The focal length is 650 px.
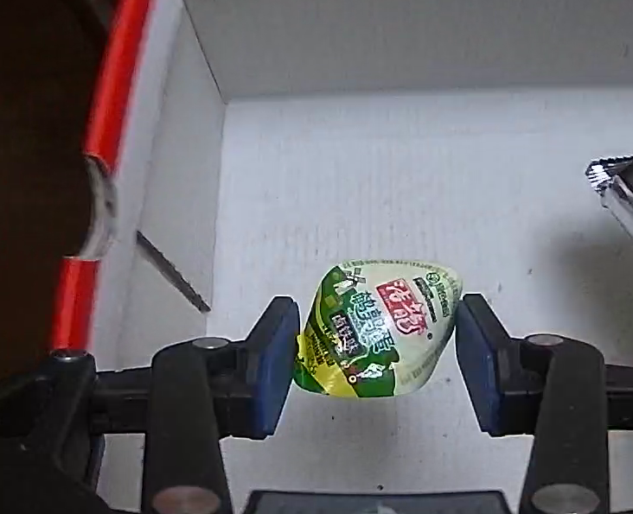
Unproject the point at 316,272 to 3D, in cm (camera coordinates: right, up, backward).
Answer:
(0.0, -0.6, -25.5)

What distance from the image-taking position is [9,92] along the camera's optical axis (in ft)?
4.079

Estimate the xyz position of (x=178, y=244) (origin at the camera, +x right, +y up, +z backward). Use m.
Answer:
(-0.047, 0.003, -0.217)

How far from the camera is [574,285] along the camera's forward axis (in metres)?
0.239

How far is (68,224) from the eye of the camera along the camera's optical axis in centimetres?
111.0

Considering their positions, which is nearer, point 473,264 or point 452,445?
point 452,445

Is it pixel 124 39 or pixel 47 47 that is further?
pixel 47 47

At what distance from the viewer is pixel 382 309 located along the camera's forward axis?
14.3cm

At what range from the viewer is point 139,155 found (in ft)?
0.578

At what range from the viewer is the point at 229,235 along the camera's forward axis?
264 mm

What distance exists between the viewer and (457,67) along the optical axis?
0.259 meters

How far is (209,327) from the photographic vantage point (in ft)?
0.824

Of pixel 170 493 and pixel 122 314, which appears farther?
pixel 122 314

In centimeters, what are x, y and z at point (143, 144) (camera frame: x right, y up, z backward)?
(-5.0, 3.1, -17.9)

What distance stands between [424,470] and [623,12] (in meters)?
0.191

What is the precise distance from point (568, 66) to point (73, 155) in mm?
1078

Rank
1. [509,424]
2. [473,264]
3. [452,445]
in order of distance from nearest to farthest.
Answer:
[509,424] < [452,445] < [473,264]

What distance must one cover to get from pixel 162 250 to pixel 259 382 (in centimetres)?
10.4

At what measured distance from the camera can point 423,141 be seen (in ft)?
0.880

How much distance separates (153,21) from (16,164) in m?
1.128

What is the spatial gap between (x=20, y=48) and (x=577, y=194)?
4.467 ft

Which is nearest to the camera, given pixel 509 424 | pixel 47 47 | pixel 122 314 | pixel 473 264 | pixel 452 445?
pixel 509 424

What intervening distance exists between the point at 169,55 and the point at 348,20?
76mm
